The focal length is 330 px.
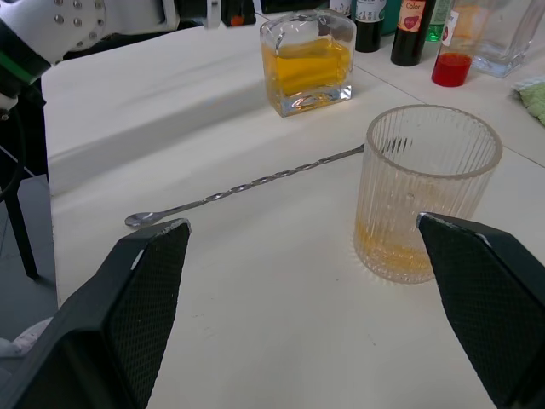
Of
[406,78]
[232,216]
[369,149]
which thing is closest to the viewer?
[369,149]

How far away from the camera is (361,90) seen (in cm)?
40.4

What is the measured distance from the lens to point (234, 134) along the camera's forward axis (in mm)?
358

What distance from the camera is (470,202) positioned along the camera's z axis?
0.168m

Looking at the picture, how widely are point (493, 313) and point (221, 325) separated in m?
0.170

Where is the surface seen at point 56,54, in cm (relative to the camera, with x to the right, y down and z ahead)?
(-16.9, -11.4, 25.9)

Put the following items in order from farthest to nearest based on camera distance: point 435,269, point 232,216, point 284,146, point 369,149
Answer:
1. point 284,146
2. point 232,216
3. point 369,149
4. point 435,269

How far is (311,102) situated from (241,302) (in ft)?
0.794

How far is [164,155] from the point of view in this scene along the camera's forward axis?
13.37 inches

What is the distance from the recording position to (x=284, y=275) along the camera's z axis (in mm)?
233

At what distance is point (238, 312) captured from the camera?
0.708 ft

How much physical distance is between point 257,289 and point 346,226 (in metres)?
0.085

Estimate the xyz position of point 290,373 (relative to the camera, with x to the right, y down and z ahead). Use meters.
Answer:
(0.010, 0.097, 0.187)

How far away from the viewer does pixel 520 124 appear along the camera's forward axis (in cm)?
33.3

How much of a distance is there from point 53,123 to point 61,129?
23mm

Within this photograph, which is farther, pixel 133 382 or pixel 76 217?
pixel 76 217

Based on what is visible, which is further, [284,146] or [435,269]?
[284,146]

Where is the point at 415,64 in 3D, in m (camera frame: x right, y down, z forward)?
(0.188, -0.179, 0.438)

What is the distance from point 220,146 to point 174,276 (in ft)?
0.879

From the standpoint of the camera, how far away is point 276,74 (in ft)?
1.131

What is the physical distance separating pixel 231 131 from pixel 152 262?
302mm

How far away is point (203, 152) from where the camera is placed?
1.111 feet

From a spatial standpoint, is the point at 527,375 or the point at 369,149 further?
the point at 369,149
